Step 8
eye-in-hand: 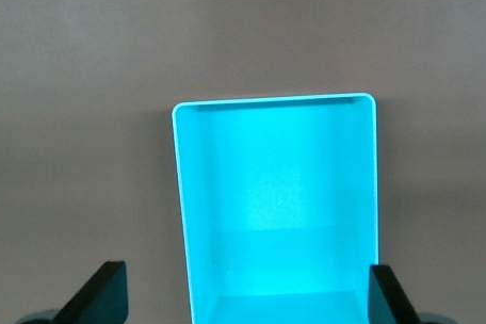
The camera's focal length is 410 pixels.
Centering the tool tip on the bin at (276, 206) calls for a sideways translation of 1.2 cm to the right.
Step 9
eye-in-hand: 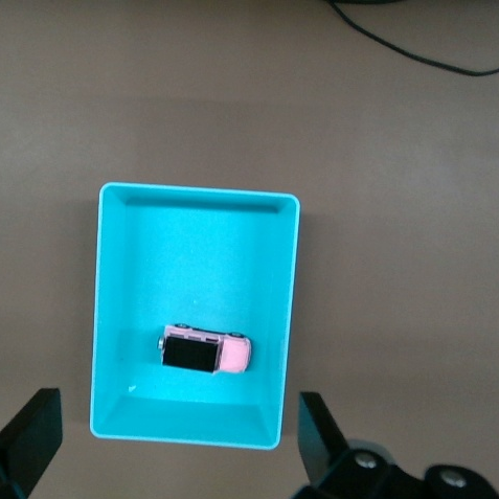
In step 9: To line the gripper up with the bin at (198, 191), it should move 0.0 cm to the right and 9.4 cm up.
